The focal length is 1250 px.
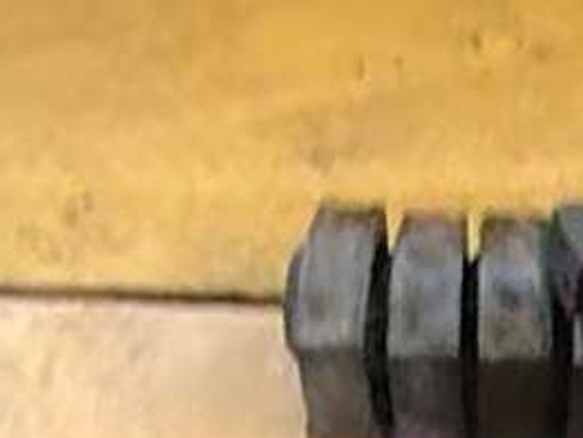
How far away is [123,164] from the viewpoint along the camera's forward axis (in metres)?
1.479

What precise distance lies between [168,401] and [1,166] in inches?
16.38

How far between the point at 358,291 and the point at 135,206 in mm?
442

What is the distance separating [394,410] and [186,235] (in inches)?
15.61

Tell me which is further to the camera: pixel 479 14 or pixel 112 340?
pixel 479 14

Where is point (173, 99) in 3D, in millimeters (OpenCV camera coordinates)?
(-146, -149, 1568)

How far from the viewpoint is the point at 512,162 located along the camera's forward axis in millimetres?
1423

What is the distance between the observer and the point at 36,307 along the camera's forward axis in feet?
4.497

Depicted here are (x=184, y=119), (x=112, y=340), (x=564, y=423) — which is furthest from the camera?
(x=184, y=119)

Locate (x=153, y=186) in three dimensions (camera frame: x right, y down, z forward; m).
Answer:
(-0.158, -0.037, 1.451)

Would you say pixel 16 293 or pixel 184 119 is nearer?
pixel 16 293

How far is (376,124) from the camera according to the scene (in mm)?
1471

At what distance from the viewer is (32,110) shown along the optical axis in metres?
1.572

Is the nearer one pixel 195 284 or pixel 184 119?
pixel 195 284

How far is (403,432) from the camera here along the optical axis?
3.618 feet

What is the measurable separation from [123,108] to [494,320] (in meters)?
0.697

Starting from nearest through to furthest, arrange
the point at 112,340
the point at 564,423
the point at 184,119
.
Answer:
1. the point at 564,423
2. the point at 112,340
3. the point at 184,119

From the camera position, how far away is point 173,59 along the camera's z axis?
1643mm

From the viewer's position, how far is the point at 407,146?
4.741ft

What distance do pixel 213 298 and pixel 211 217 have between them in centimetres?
11.1

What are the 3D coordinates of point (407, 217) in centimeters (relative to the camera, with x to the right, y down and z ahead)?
(10.5, -0.1, 112.3)

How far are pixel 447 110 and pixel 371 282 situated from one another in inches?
18.25

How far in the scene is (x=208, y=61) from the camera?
163.0cm
